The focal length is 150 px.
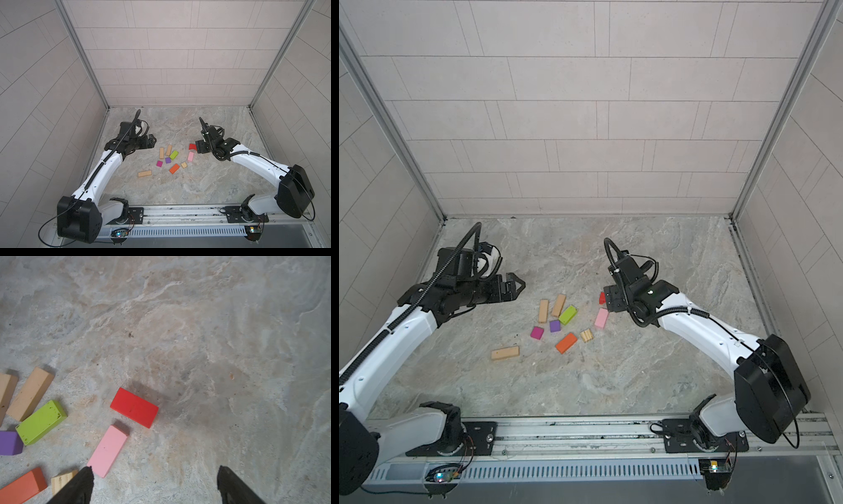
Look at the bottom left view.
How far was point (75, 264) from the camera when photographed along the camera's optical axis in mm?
279

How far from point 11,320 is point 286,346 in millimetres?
464

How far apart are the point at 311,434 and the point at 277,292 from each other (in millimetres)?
227

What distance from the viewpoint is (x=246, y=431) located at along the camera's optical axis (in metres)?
0.229

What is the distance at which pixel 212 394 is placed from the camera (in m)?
0.239

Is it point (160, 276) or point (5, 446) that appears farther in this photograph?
point (160, 276)

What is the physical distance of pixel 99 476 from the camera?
201mm

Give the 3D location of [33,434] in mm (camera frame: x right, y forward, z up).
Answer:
(-187, 196, -72)

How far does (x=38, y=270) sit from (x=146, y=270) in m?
0.199

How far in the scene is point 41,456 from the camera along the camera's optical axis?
20.2cm

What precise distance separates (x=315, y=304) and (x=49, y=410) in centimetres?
46.3

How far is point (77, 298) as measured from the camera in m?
0.263

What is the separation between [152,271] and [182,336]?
131 mm

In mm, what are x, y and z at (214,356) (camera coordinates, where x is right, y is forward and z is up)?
(78, 253, 34)

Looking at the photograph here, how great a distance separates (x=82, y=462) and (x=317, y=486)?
333mm

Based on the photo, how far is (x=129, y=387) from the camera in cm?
23.3

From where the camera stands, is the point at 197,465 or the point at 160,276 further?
the point at 160,276

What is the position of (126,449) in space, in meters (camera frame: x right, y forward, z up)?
(-0.057, 0.212, -0.094)

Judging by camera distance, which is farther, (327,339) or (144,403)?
(327,339)

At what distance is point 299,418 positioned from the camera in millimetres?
239

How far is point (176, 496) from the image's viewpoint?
0.664 ft
